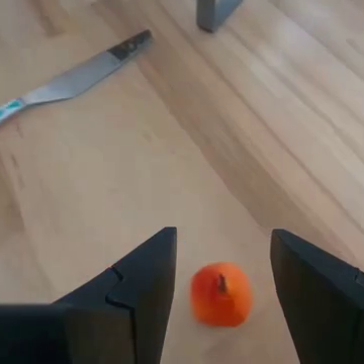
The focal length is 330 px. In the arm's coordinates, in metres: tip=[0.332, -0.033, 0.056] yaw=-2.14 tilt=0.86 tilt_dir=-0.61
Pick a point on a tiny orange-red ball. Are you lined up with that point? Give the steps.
Tiny orange-red ball: pixel (221, 296)
Where the gripper would land if lowered straight down: (218, 272)
Offset right in the image ≈ 0.000 m
Offset up in the image ≈ -0.012 m
Image right, in the arm's axes = (cos(yaw), sin(yaw)) = (cos(-2.14), sin(-2.14)) = (-0.539, -0.842)
Image up, in the arm's axes = (-sin(yaw), cos(yaw)) = (0.842, -0.539)
Move = offset right · image right + offset up · image up = 0.000 · (-0.539, -0.842) + (-0.012) · (0.842, -0.539) = (-0.010, 0.006) m
New position = tip + move = (0.332, -0.033) + (-0.010, 0.006) = (0.322, -0.027) m
Length of the move = √((-0.010)² + 0.006²) = 0.012 m
Lined up (within 0.02 m)? 0.012 < 0.02, so yes
